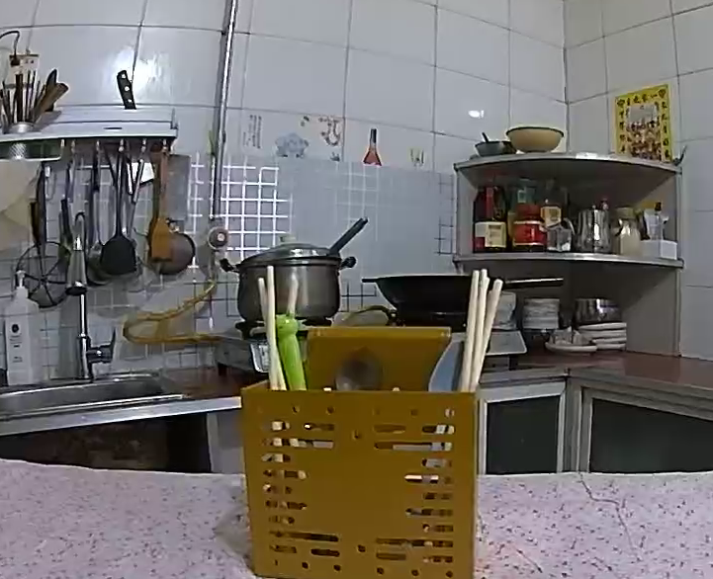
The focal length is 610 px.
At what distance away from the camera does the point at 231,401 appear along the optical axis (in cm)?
110.3

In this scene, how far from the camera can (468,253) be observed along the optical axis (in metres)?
2.048

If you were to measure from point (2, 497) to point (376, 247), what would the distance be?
59.05 inches

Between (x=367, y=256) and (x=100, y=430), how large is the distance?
1045 millimetres

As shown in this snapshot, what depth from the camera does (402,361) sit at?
43.8cm

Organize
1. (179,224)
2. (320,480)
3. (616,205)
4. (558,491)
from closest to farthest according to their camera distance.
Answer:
(320,480), (558,491), (179,224), (616,205)

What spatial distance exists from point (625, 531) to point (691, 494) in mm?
122

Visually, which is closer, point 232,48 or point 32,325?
point 32,325

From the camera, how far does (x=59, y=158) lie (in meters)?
1.438

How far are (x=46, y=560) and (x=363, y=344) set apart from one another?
0.295 m

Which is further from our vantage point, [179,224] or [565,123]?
[565,123]

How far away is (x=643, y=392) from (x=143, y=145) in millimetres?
1405

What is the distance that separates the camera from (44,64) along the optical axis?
147.3 cm

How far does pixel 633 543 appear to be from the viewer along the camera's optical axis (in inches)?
15.48

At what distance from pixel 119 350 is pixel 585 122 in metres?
1.819

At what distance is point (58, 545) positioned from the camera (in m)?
0.411

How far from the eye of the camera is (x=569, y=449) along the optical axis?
146.8cm

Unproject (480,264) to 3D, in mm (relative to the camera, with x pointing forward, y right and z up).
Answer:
(2038, 413, 89)

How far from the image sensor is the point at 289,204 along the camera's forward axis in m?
1.789

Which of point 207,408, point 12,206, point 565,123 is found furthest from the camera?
point 565,123

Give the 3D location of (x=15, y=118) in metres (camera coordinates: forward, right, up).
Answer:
(1.372, -0.897, 0.483)

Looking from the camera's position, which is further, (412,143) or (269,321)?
(412,143)

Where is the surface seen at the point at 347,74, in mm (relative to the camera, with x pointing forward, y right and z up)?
(1881, -50, 693)
